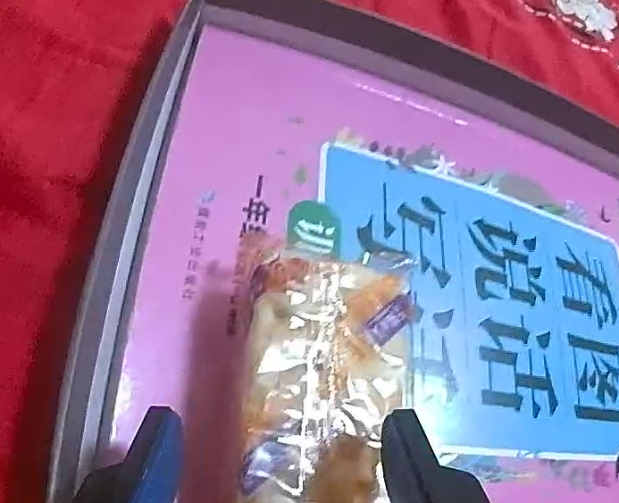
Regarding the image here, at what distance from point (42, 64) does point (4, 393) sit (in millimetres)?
114

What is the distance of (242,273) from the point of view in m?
0.173

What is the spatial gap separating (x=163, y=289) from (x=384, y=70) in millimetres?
145

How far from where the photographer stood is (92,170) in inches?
6.44

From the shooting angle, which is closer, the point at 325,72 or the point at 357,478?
the point at 357,478

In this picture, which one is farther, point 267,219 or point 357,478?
point 267,219

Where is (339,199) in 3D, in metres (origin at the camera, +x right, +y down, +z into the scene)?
(0.011, -0.019, 0.203)

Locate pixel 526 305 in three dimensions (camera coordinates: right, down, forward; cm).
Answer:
(8.9, 2.1, 21.2)

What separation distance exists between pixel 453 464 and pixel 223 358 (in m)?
0.083

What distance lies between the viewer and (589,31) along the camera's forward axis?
1.172 ft

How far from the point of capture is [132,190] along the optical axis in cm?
15.4

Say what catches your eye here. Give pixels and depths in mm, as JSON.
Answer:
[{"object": "shallow grey box", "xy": [537, 109], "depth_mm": 255}]

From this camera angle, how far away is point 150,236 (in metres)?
0.167

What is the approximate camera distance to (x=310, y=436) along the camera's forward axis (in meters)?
0.127

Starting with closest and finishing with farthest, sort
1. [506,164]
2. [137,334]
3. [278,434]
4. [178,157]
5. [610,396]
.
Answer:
[278,434] < [137,334] < [178,157] < [610,396] < [506,164]

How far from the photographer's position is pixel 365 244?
19.7cm

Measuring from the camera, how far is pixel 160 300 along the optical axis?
0.521ft

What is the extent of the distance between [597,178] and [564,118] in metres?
0.044
